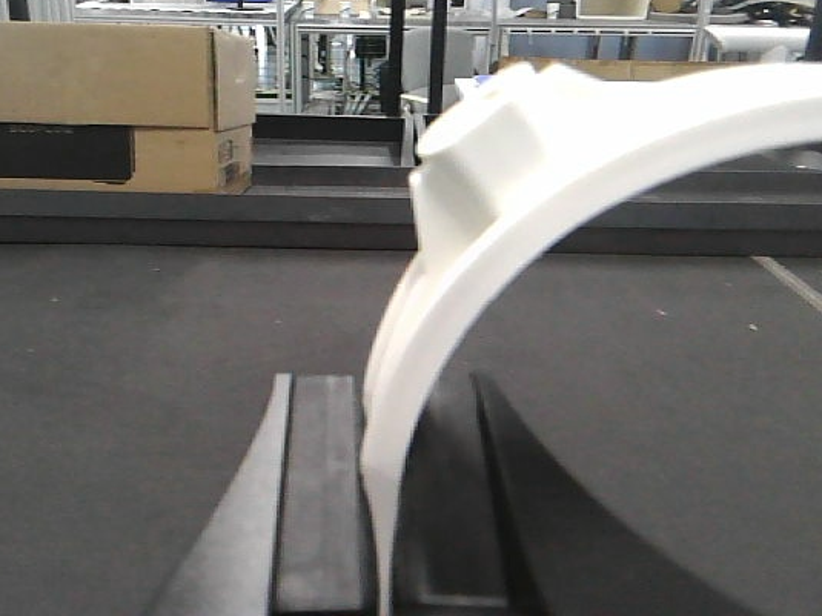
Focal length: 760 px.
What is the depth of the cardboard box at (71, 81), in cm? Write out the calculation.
True size ≈ 12.4 cm
Edge pixels: (70, 123), (73, 23)
Size in the image = √((73 - 70)² + (123 - 23)²) = 100 px
Distance from the camera = focal length × true size / size in the image = 760 × 12.4 / 100 = 94.2 cm
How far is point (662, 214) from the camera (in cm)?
98.0
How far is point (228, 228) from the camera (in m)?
0.998
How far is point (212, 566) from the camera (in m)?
0.078
